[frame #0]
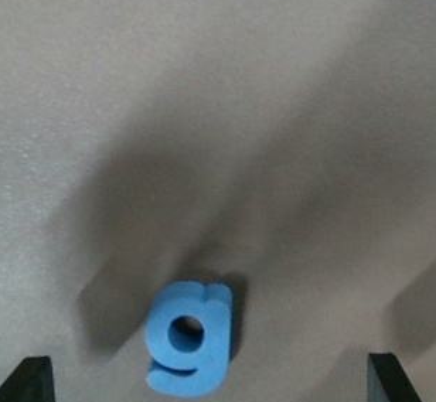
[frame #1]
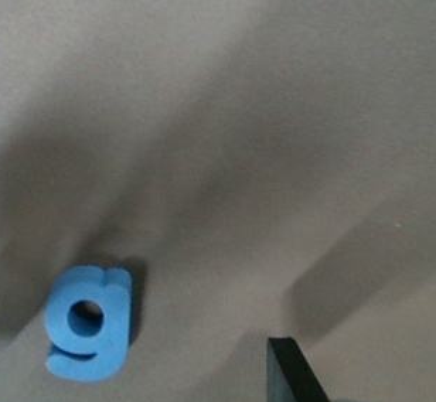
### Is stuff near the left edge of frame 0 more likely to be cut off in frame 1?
yes

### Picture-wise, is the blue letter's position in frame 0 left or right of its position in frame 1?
right

